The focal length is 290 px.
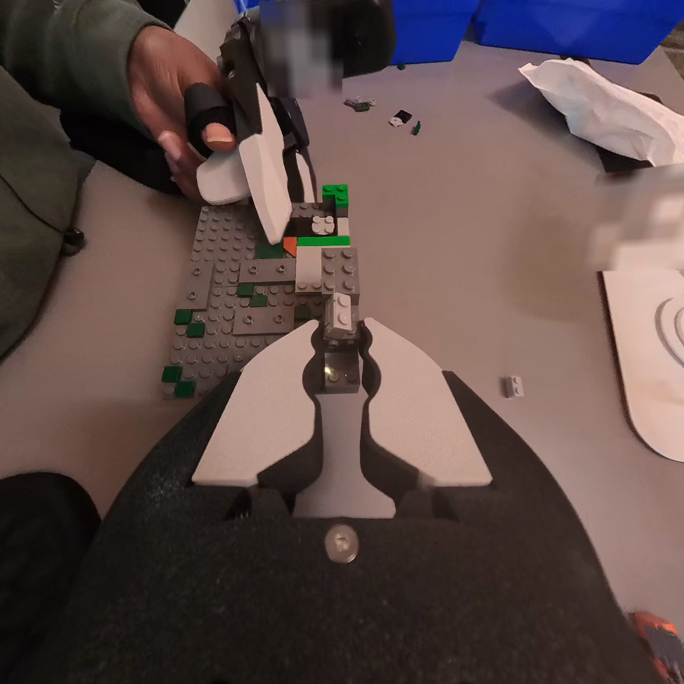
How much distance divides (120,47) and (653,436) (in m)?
0.47

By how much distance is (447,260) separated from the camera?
274mm

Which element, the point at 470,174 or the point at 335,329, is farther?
the point at 470,174

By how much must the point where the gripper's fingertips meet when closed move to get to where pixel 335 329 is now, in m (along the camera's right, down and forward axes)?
(-0.003, 0.003, -0.030)

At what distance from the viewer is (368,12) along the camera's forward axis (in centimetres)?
17.1

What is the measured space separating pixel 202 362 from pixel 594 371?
0.30 metres

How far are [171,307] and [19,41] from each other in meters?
0.22

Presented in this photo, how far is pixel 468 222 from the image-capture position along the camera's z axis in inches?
11.60

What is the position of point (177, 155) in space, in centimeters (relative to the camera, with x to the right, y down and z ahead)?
(-11.3, -12.9, 19.8)

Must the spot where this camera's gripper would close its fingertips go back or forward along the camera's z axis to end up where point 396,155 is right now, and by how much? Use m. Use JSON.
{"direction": "forward", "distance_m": 0.181}

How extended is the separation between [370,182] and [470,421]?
297 mm

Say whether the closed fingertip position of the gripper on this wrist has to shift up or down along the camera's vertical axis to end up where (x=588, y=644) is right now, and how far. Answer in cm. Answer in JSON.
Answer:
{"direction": "down", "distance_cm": 5.0}

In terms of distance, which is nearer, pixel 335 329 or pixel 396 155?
pixel 335 329

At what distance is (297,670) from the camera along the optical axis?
3.7cm

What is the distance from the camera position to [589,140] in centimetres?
35.5

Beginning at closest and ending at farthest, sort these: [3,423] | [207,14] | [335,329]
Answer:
[335,329], [3,423], [207,14]

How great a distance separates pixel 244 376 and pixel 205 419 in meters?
0.02

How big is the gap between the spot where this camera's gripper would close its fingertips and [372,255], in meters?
0.15

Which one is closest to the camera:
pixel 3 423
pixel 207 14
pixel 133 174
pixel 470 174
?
pixel 3 423

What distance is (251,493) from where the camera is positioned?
0.204 feet

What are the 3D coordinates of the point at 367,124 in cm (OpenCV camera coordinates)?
(3.1, -25.9, 34.2)

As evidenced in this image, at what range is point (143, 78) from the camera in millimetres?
192

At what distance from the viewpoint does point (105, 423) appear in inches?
7.67

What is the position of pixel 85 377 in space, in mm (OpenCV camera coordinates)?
(-183, 25, 205)

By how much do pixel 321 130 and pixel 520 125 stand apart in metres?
0.26

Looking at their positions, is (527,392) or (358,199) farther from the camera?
(358,199)

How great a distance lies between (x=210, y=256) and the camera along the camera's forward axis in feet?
0.56
